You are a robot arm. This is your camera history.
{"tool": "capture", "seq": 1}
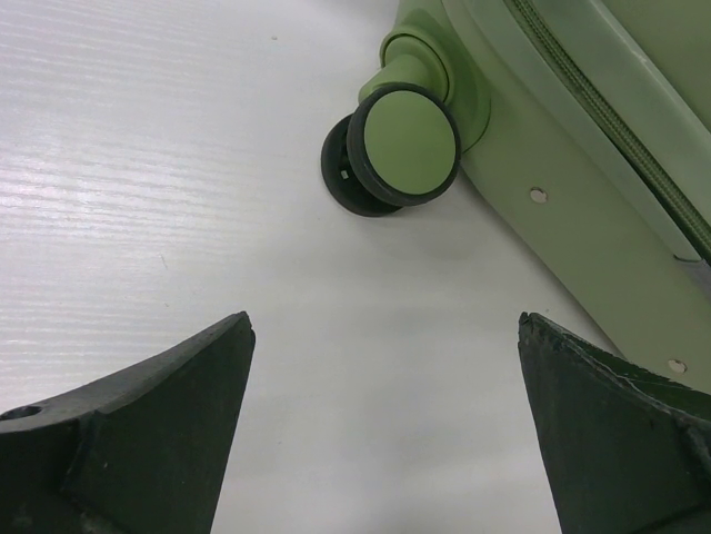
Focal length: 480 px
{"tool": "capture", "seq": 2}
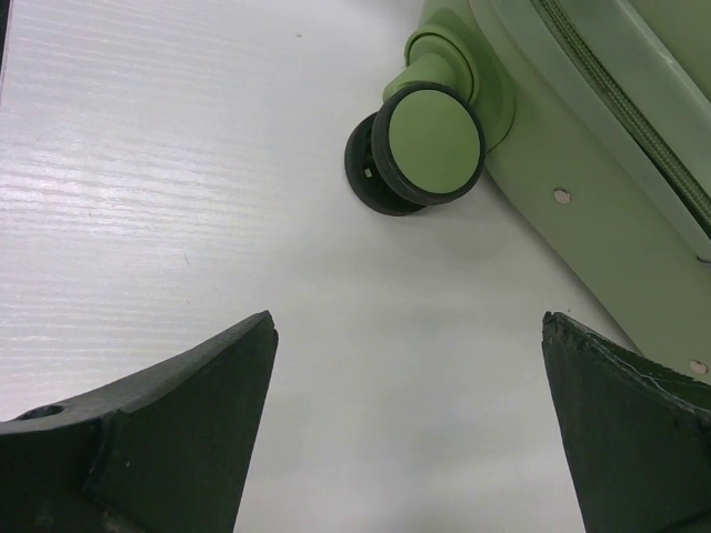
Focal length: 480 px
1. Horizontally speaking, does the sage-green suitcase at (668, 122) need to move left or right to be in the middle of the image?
left
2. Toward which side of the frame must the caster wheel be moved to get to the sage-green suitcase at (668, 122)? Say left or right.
right
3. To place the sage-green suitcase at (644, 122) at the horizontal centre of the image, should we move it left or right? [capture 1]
left
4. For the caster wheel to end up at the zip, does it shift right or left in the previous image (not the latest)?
right
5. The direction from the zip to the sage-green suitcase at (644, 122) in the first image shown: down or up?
up
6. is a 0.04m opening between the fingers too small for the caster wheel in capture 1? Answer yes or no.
yes
